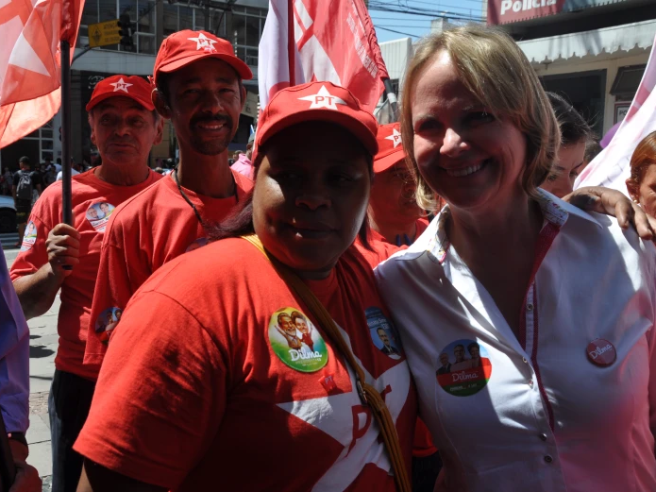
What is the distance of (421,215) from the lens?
131 inches

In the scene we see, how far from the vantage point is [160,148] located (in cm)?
3309

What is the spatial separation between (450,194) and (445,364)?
18.8 inches

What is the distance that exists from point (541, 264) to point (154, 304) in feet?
3.56

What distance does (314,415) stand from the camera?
147cm

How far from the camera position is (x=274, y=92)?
3.78 metres

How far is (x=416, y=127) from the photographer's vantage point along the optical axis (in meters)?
2.00

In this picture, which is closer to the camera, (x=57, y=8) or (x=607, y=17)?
(x=57, y=8)

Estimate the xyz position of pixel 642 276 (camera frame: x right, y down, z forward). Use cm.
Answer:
(87, 8, 188)

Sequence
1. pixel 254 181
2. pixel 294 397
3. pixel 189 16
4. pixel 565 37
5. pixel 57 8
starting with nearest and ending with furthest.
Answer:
pixel 294 397 → pixel 254 181 → pixel 57 8 → pixel 565 37 → pixel 189 16

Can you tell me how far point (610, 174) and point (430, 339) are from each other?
246 centimetres

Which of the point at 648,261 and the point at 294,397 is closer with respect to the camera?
the point at 294,397

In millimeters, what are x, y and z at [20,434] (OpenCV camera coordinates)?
(-948, 581, 2117)

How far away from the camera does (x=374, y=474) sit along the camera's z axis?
1589 mm

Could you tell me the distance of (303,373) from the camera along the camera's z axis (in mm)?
1502

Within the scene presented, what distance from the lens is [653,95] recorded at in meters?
3.97

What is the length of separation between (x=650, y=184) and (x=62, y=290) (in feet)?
9.10

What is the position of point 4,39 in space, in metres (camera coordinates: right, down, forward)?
(-1.11, -0.71, 2.37)

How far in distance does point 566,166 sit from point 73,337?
9.48 ft

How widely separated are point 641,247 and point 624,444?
544mm

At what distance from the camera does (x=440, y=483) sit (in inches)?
80.0

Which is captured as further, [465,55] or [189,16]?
[189,16]

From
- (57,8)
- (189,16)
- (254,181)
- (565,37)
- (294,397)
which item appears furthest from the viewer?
(189,16)
